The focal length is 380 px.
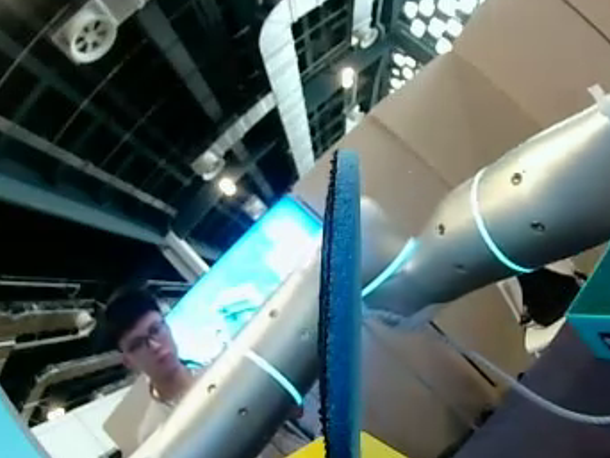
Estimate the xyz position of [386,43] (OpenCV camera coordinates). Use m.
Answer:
(1.303, -3.326, 5.960)

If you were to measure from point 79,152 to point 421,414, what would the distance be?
5.197 metres

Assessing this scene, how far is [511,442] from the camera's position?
2.082 ft

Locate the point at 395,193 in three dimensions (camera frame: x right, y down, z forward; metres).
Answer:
(0.496, -0.207, 2.059)

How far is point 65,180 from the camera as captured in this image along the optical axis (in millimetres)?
4652

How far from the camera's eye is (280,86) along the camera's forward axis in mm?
5629

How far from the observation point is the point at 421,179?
80.79 inches

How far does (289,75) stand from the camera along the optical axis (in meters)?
5.533

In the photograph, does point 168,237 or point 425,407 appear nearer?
point 425,407

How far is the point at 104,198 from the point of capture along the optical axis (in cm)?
558.6

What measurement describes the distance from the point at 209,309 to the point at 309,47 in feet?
16.871

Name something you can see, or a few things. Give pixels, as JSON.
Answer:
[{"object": "insole", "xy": [341, 269]}]

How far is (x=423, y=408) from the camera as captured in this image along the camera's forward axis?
6.065 feet

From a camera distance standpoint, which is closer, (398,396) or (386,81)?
(398,396)

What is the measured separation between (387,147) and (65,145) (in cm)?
436.8

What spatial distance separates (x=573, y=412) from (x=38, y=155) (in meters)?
5.502

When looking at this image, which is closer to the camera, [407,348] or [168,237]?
[407,348]

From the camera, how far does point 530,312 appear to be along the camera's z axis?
5.200 feet
